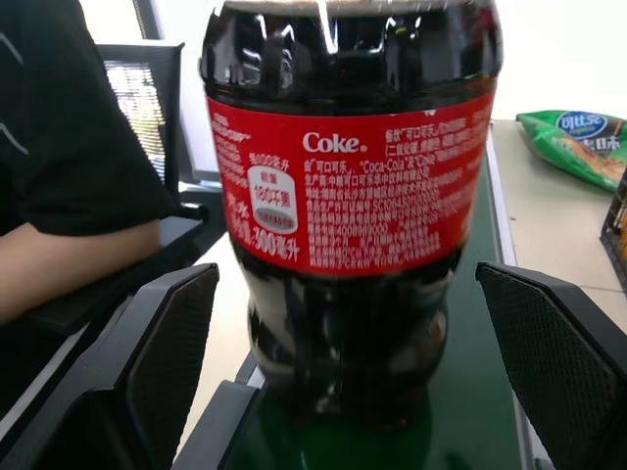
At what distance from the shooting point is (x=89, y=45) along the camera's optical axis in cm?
40.6

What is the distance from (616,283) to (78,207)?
0.482 meters

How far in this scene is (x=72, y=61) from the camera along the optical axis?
0.386m

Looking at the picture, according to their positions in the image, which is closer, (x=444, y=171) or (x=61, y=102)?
(x=444, y=171)

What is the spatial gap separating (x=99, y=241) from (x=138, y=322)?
15.93 inches

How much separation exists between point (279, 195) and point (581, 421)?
6.4cm

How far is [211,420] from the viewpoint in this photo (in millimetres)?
125

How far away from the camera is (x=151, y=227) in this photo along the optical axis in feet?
1.516

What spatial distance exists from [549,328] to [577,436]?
0.018 meters

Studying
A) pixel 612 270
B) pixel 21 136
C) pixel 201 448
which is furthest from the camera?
pixel 21 136

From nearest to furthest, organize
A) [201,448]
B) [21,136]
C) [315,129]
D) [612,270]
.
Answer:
1. [315,129]
2. [201,448]
3. [612,270]
4. [21,136]

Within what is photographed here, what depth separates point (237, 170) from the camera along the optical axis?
0.077 metres

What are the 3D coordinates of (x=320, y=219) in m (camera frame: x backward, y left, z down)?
(-0.071, -0.002, -0.003)

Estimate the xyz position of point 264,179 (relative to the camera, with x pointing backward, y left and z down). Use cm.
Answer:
(-7.2, 0.9, -1.1)

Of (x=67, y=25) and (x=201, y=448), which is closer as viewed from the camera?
(x=201, y=448)

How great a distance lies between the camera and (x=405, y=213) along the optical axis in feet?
0.236

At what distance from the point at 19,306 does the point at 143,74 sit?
0.453 metres

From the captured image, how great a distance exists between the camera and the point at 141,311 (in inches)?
2.77

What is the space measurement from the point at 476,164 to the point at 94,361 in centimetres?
7.8

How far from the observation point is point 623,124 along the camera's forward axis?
43.7cm

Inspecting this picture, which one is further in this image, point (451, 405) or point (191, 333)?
point (451, 405)

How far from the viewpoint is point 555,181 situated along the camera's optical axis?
38.7 centimetres

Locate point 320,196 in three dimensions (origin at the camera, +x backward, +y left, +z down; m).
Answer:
(-0.069, -0.002, -0.007)
